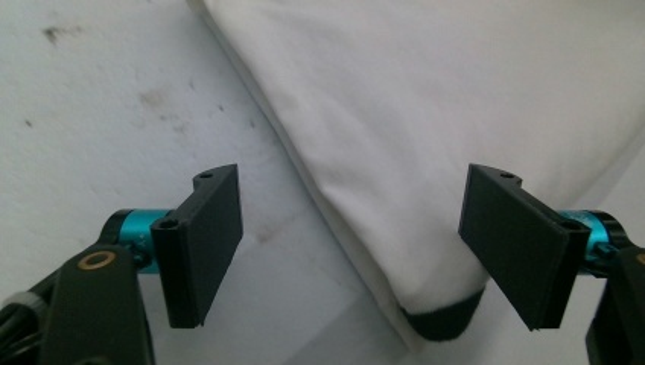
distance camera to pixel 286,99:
0.133m
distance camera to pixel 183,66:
0.136m
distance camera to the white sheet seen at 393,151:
0.133m
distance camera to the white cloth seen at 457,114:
0.149m
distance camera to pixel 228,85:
0.136m
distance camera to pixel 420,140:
0.134m
